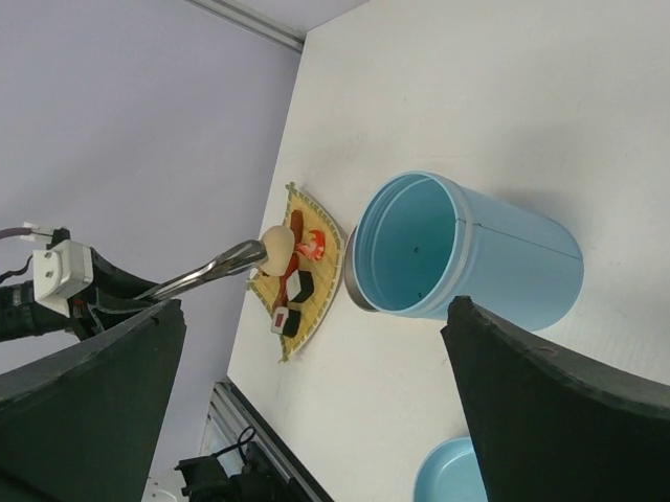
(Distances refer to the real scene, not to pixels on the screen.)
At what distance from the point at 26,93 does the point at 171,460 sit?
0.754 metres

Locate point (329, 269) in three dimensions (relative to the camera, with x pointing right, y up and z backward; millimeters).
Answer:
(-9, -27, -652)

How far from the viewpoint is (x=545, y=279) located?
0.341 metres

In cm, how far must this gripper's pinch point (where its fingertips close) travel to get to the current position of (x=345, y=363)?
46.8

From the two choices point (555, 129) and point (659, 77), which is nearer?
point (659, 77)

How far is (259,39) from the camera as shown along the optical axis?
0.860 meters

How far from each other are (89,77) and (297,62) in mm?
387

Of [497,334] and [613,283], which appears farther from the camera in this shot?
[613,283]

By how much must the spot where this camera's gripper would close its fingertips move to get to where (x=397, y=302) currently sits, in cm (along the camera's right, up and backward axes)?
(5.5, -2.1, -20.6)

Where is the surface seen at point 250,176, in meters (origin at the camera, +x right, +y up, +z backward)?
(-0.169, 0.149, -0.898)

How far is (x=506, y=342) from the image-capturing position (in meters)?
0.104

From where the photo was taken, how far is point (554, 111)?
0.416m

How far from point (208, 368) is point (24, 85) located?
2.003 ft

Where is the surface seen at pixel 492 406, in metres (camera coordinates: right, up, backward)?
(0.039, -0.038, -0.112)

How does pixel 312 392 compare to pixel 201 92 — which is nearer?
pixel 312 392

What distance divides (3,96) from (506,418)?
83.5 cm

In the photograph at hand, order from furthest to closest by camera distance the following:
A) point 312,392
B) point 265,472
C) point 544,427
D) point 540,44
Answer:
point 265,472, point 312,392, point 540,44, point 544,427

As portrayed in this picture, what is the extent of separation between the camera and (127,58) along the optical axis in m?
0.748

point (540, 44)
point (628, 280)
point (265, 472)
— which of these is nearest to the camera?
point (628, 280)

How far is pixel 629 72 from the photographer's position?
1.208ft

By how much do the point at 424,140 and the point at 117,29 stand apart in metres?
0.555

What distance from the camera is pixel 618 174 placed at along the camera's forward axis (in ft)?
1.187

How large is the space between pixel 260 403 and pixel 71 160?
51.8 cm

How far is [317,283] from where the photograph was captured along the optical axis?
676mm

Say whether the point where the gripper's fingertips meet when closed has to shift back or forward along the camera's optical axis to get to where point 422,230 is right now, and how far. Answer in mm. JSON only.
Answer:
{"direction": "forward", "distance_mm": 247}

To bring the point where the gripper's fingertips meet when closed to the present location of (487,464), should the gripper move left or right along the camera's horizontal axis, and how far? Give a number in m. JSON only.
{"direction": "right", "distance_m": 0.046}

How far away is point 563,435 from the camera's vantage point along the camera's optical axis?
80mm
